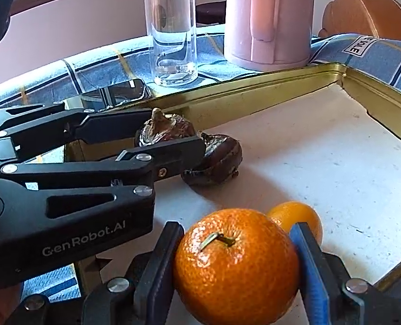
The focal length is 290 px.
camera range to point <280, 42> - 370 mm
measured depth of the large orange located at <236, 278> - 82 mm
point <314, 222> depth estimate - 144 mm
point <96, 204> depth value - 102 mm
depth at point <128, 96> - 333 mm
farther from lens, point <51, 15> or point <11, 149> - point <51, 15>
